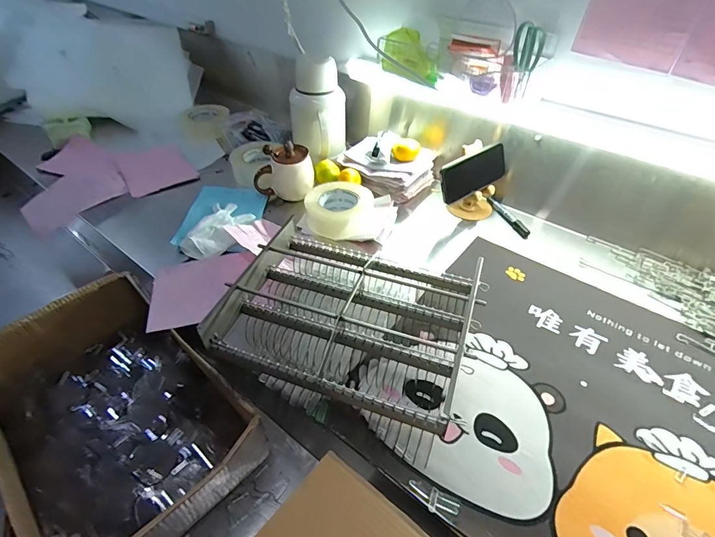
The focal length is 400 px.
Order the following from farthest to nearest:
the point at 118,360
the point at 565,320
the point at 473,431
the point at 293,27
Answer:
the point at 293,27 → the point at 118,360 → the point at 565,320 → the point at 473,431

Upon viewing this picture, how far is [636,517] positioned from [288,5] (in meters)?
1.105

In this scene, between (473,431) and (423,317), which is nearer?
(473,431)

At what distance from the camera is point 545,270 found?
73.2cm

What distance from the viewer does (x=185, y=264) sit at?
2.399ft

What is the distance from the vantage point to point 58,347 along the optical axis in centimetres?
68.2

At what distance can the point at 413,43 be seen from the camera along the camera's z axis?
2.540 ft

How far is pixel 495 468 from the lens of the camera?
47.5cm

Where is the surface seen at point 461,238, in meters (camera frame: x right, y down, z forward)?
(0.226, -0.064, 0.875)

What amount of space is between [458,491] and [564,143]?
2.072ft

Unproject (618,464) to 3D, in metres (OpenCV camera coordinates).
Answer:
(0.308, 0.231, 0.474)

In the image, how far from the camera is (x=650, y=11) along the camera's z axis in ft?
1.919

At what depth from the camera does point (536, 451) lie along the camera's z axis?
0.487m

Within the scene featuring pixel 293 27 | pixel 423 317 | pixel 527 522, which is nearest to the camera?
pixel 527 522

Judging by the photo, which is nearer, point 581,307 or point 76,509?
point 76,509

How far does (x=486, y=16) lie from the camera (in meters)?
0.731

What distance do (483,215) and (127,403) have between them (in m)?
0.746

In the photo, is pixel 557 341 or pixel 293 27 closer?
pixel 557 341

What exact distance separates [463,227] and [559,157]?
22.8 centimetres

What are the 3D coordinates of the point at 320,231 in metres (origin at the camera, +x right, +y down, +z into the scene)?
(-0.075, -0.075, 0.809)

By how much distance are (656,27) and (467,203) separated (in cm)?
39.7

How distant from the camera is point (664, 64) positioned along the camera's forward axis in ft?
1.977

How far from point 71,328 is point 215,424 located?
1.016 feet
